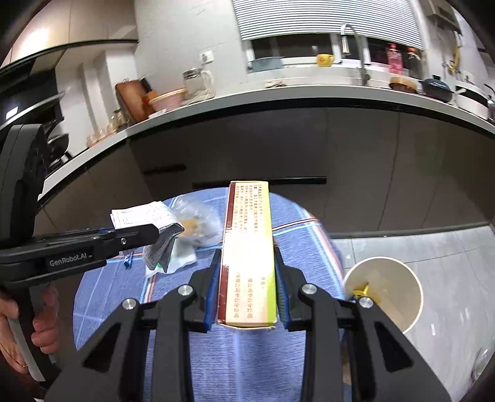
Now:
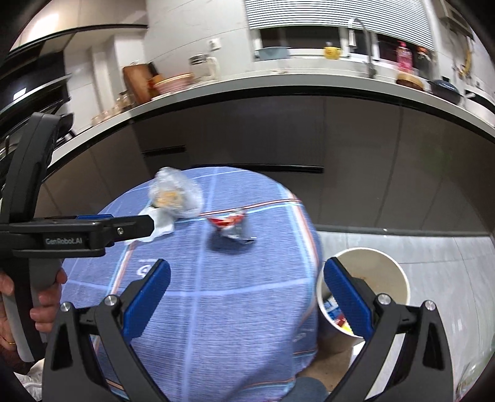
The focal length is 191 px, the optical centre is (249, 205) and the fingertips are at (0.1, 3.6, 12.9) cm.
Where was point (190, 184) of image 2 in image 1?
[207, 210]
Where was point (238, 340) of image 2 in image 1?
[285, 362]
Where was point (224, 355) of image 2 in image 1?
[275, 377]
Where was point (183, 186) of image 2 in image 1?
[203, 214]
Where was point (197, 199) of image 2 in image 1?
[216, 226]
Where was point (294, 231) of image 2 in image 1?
[319, 251]
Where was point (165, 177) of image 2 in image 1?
[185, 207]
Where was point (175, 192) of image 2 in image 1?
[193, 220]
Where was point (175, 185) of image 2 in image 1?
[195, 214]
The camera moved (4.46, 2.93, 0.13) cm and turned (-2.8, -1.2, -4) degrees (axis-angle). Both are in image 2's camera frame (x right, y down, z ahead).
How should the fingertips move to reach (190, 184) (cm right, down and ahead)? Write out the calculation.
In image 1: (207, 210)
Lens distortion: too large to triangulate
Depth by eye ≈ 35.5 cm
Right of the camera ≈ -11.4 cm
Down from the camera ≈ -4.2 cm
From the fingertips = (right, down, depth) - fingertips = (-11.4, -4.2, 35.5) - (0.1, 3.6, 12.9) = (-11.5, -7.8, 22.6) cm
Would closing now pinch that exact spot? no
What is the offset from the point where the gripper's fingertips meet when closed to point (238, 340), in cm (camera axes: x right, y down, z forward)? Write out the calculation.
In image 1: (285, 362)
Lens distortion: too large to triangulate
Depth by eye ≈ 16.8 cm
Right of the camera ≈ -1.2 cm
Down from the camera ≈ 14.6 cm
From the fingertips = (right, down, depth) - fingertips = (-1.2, 14.6, 16.8) - (0.1, 3.6, 12.9) = (-1.3, 11.0, 3.9) cm
Would closing now pinch that exact spot? no
